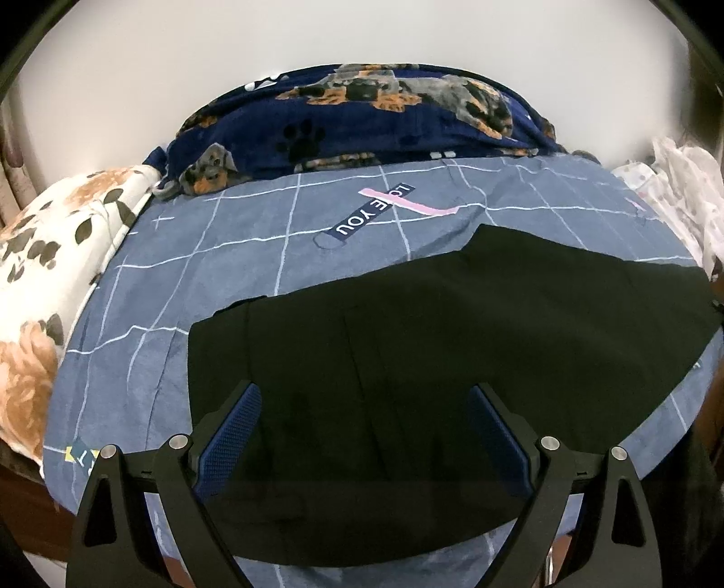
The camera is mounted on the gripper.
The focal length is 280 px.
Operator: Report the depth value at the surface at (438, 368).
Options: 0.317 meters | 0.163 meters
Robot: 0.163 meters
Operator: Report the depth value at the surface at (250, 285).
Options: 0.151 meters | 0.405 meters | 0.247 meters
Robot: 0.247 meters
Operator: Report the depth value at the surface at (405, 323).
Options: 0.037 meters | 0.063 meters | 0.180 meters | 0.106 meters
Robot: 0.180 meters
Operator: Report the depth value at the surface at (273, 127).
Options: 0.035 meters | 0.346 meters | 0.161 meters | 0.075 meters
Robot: 0.346 meters
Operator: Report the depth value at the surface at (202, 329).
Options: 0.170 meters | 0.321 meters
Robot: 0.170 meters
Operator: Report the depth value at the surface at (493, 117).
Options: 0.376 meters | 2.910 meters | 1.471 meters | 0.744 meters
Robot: 0.376 meters
